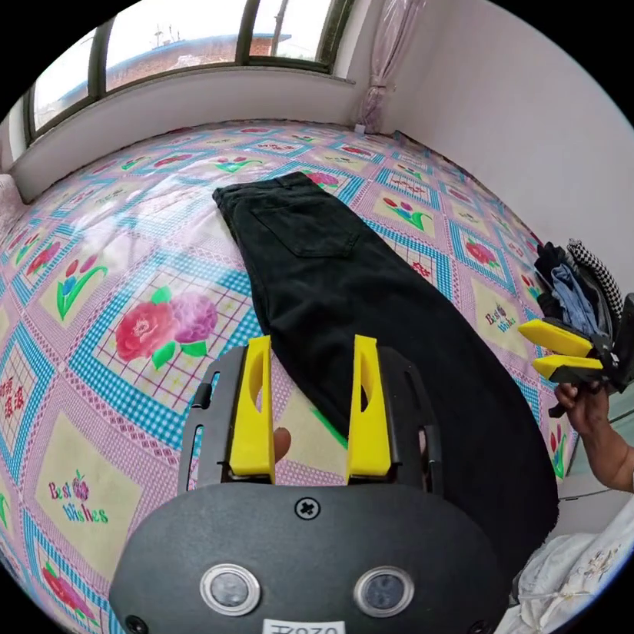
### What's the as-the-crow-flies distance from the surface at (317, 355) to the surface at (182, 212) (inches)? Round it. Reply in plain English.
About 15 inches.

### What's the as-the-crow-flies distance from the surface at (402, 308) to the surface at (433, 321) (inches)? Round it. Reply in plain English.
About 2 inches.

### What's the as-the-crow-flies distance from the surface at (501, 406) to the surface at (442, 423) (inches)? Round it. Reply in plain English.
About 5 inches.

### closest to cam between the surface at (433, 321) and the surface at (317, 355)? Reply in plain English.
The nearer one is the surface at (317, 355).

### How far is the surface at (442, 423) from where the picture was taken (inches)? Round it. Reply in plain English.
The surface at (442, 423) sits about 8 inches away.

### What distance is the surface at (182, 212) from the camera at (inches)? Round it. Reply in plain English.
About 14 inches.

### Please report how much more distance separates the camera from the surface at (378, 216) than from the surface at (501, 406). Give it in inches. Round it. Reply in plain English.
Estimated 9 inches.

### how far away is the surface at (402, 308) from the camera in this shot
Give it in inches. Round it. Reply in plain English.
Maybe 11 inches.

